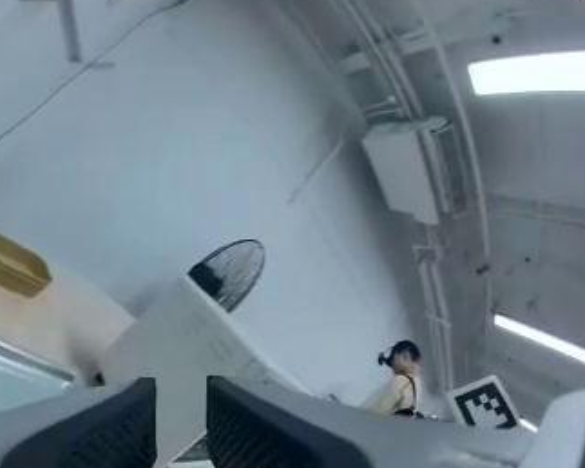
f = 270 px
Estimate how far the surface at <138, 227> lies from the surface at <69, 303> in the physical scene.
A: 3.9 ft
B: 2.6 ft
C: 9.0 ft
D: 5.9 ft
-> A
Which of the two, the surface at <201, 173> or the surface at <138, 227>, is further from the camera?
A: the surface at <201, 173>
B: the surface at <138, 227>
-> A
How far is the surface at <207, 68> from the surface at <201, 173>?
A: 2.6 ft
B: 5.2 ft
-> A
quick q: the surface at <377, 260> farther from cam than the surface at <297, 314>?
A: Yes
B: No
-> A
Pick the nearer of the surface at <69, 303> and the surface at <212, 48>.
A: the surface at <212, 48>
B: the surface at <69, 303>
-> B
